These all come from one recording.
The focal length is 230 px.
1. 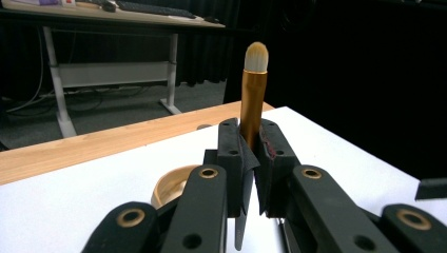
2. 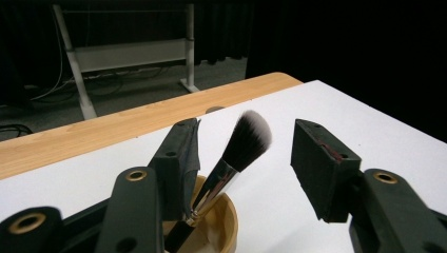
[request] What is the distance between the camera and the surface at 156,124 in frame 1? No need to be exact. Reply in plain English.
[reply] Its depth is about 19in.
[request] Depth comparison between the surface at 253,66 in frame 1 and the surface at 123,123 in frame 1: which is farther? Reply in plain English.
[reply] That's the surface at 123,123 in frame 1.
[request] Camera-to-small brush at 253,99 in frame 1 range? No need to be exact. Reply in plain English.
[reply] 4in.
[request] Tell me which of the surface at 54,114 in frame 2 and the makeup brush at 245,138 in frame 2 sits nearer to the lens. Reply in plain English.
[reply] The closer one is the makeup brush at 245,138 in frame 2.
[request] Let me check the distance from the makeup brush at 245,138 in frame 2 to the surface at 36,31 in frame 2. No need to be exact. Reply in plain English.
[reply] 70in
